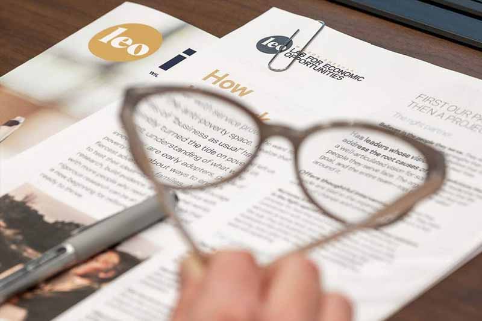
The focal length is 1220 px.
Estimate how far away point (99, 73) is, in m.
0.606
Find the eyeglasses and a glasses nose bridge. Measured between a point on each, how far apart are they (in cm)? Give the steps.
Eyeglasses: at (319, 154), depth ≈ 54.9 cm
Glasses nose bridge: at (284, 133), depth ≈ 50.5 cm
Difference across the image ≈ 1.9 cm
Depth difference = 54.9 - 50.5 = 4.4 cm
Total distance = sqrt(difference across the image^2 + depth difference^2) = sqrt(1.9^2 + 4.4^2) = 4.8 cm
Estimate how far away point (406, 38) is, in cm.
62.5
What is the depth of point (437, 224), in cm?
51.5
